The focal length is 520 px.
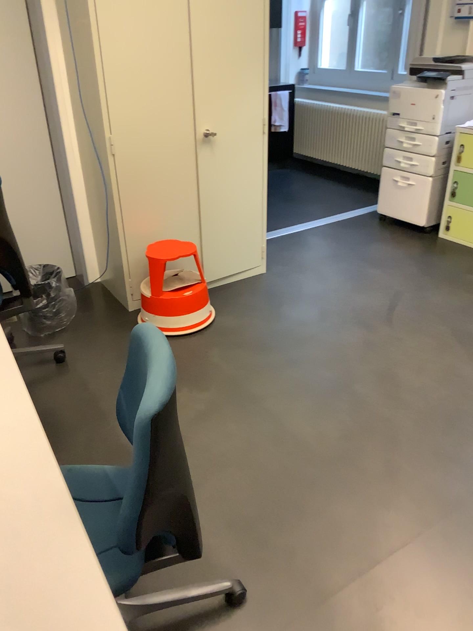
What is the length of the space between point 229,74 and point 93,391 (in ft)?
6.02

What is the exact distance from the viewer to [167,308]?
2.81 meters

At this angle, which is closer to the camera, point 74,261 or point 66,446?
point 66,446

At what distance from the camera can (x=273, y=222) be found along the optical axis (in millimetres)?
4457

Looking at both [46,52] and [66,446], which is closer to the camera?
[66,446]

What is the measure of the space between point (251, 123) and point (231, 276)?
3.11ft

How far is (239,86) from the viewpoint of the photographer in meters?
2.92

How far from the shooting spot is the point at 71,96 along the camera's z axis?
105 inches

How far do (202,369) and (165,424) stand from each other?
150 centimetres

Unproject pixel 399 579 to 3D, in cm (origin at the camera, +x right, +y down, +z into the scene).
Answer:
(49, 81, 157)

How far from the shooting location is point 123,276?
3.08 m

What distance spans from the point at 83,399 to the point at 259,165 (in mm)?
1773

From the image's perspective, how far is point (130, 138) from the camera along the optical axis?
2.68 m

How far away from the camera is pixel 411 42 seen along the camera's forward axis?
3.98 meters

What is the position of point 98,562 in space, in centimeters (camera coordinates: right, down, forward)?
(-29, 54, 111)

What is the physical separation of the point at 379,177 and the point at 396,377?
2345 millimetres

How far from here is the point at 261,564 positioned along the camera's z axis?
161 cm

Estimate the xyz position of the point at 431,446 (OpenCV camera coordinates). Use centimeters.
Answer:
(77, 54, 205)

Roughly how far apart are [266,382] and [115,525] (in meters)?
1.46

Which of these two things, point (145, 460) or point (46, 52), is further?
point (46, 52)

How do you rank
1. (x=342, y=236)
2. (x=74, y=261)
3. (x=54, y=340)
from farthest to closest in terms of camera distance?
(x=342, y=236), (x=74, y=261), (x=54, y=340)

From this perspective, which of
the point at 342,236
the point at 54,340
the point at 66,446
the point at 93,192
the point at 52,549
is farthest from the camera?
the point at 342,236

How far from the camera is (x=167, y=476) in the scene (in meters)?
1.14
